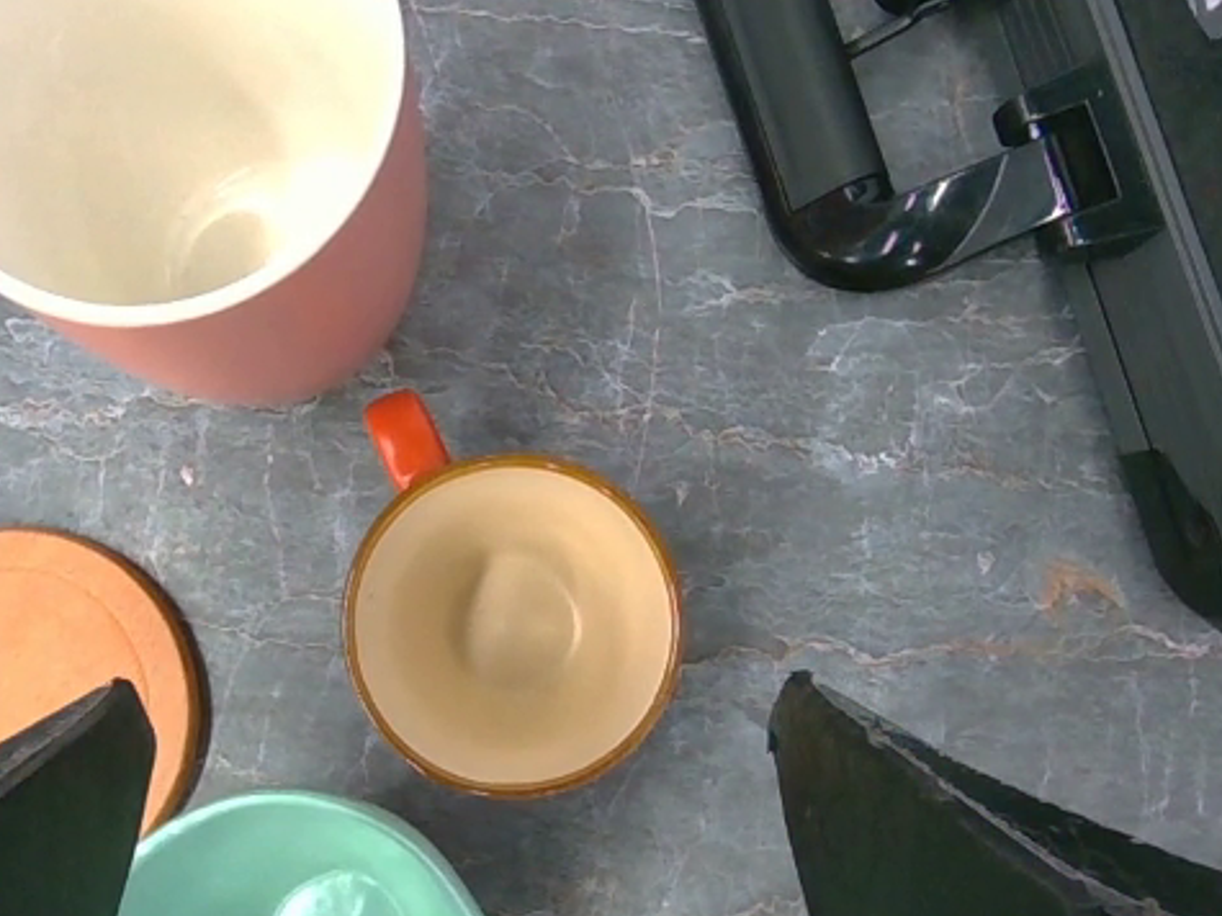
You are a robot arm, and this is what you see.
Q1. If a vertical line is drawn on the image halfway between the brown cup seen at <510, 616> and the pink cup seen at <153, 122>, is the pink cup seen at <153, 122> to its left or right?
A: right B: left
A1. B

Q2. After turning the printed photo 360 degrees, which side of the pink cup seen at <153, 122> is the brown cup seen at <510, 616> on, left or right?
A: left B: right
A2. B

